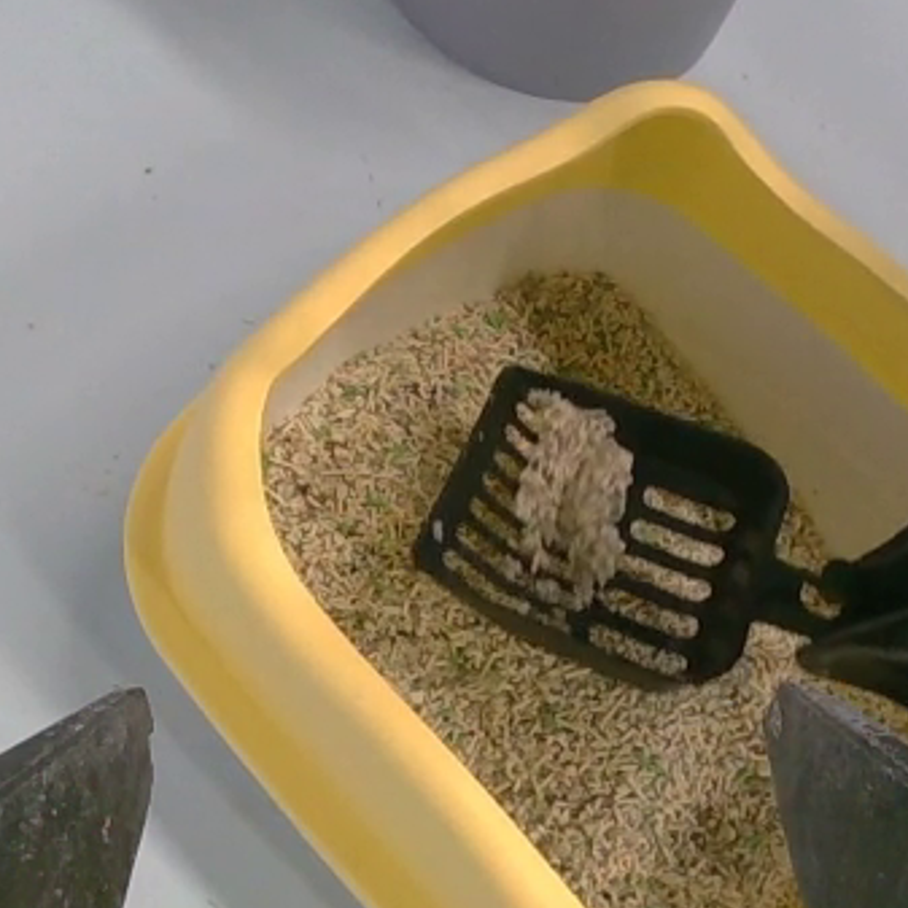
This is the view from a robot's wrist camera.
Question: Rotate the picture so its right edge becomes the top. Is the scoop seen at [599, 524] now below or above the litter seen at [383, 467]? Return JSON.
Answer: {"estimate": "above"}

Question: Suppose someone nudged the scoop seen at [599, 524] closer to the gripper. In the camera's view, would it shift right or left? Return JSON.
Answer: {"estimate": "left"}

